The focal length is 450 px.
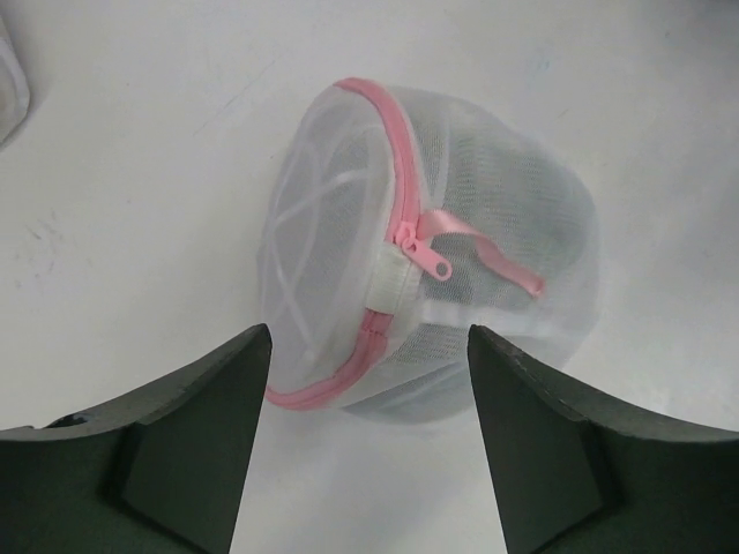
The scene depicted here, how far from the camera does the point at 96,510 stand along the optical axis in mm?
60

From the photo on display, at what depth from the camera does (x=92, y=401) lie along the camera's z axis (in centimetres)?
30.4

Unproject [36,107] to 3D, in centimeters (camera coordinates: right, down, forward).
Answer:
(-26.5, -13.9, 35.3)

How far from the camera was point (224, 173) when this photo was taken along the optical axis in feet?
1.050

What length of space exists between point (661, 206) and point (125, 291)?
35.6 centimetres

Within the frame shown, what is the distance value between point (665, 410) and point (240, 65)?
1.189 ft

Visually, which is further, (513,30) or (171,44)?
(171,44)

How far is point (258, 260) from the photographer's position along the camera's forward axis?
0.301 metres

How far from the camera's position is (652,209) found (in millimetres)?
275

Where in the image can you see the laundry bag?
(462, 208)

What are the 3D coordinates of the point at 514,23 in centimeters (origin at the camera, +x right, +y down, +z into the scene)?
(9.8, -18.0, 30.9)

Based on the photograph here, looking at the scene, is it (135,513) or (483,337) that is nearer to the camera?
(135,513)

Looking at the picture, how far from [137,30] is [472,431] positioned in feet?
1.267

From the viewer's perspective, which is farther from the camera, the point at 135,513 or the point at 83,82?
the point at 83,82

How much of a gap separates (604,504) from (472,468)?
0.216 m

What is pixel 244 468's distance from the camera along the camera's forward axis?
0.120 metres

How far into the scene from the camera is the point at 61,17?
1.199 feet

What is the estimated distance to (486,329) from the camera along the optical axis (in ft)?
0.460
